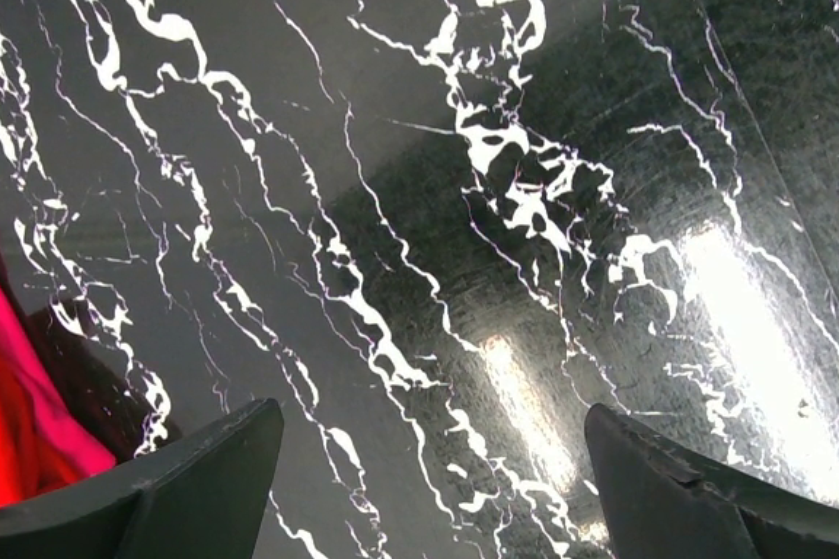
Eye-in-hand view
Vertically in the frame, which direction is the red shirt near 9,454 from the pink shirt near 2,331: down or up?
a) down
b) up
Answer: a
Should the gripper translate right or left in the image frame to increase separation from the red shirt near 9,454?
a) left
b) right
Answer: b
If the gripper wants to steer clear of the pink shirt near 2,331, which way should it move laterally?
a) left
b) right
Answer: b
